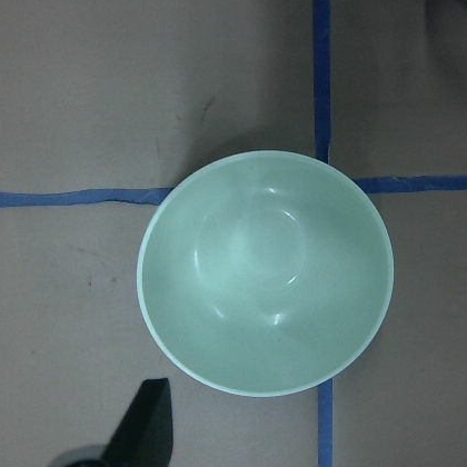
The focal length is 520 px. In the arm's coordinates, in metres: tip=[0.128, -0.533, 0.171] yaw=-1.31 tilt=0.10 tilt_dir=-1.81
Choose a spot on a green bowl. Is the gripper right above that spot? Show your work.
Green bowl: at (266, 264)
Where the gripper would land: (284, 253)
Offset right in the image ≈ -0.011 m
Offset up in the image ≈ -0.006 m
Image right, in the arm's axes = (cos(yaw), sin(yaw)) = (cos(-1.31), sin(-1.31)) = (0.258, -0.966)
Image up, in the arm's axes = (-sin(yaw), cos(yaw)) = (0.966, 0.258)
Move = offset right * image right + offset up * image up = -0.011 * (0.258, -0.966) + (-0.006) * (0.966, 0.258) = (-0.009, 0.009) m
Target = tip + move = (0.128, -0.533) + (-0.009, 0.009) = (0.119, -0.524) m
Length of the move = sqrt((-0.009)^2 + 0.009^2) = 0.013 m
Lined up (within 0.02 m)? 0.013 < 0.02, so yes
